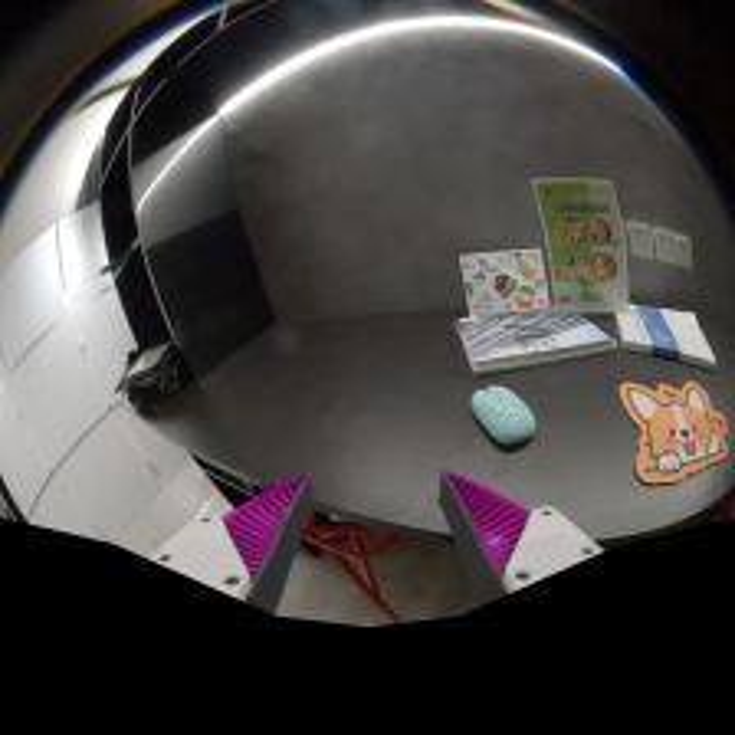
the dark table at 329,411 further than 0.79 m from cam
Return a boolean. false
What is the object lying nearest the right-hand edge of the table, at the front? It is a flat orange and white mat shaped like a cartoon corgi.
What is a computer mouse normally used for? It is used to move the pointer and click on things on a computer screen.
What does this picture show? A two-fingered gripper faces a dark table holding a few items, including a teal mouse, a dog-shaped mat and some printed cards.
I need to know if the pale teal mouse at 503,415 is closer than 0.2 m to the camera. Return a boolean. false
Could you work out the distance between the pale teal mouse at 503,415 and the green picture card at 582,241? 0.467 m
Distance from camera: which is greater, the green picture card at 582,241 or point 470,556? the green picture card at 582,241
